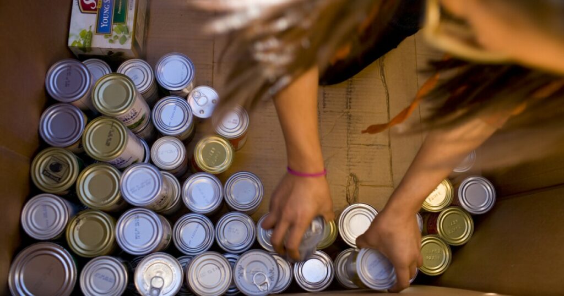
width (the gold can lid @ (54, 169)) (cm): 7.8
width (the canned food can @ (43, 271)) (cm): 10.2
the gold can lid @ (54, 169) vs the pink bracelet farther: gold can lid
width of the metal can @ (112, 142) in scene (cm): 6.5
